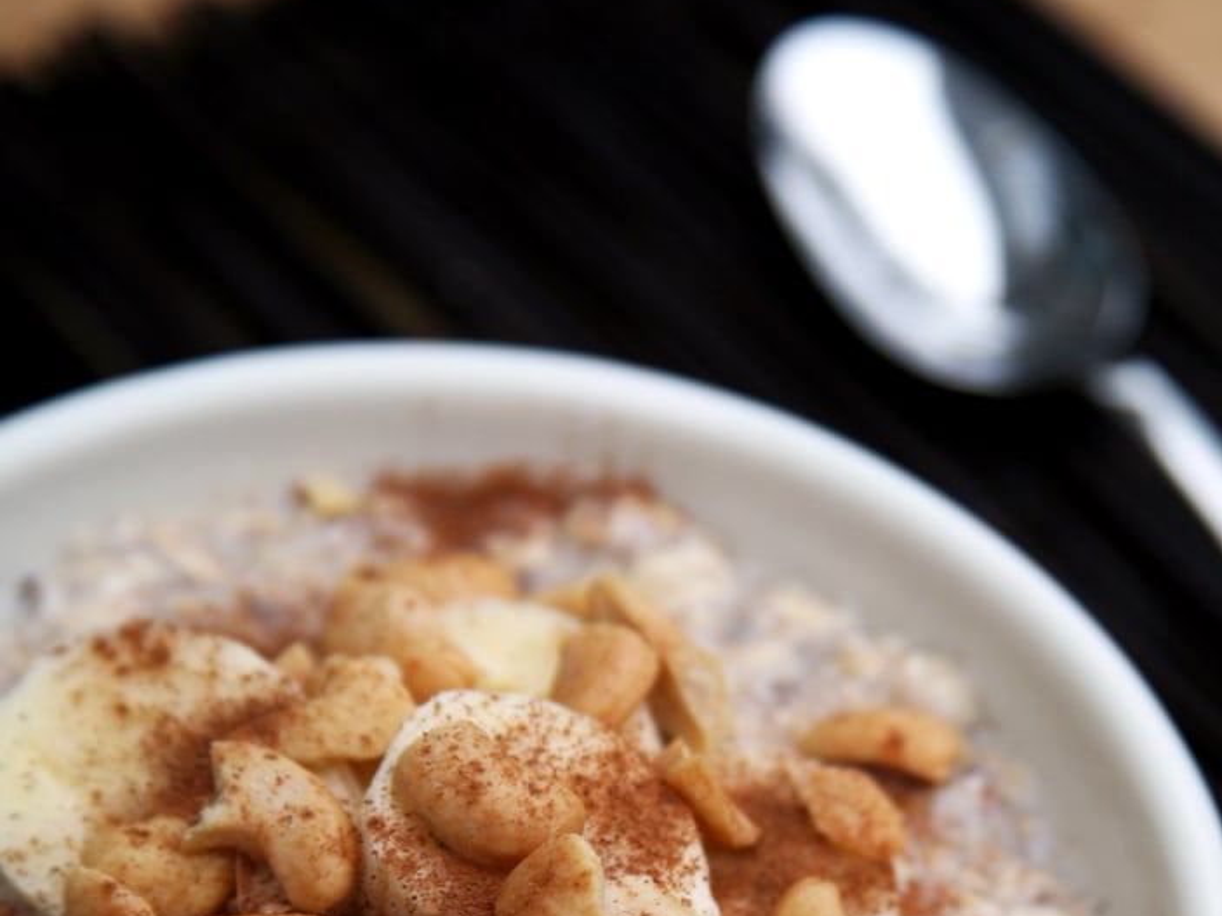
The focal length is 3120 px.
camera distance: the spot at pixel column 351, row 743 less than the spoon bowl at column 944, row 211? (yes/no)
Yes.
Say the depth of the spot at pixel column 939, row 564. Roughly is fine. Spell it out.
Twenty-nine centimetres.
From the camera's point of view, is the spot at pixel column 584, row 800 more than 10 centimetres away? (yes/no)
Yes.
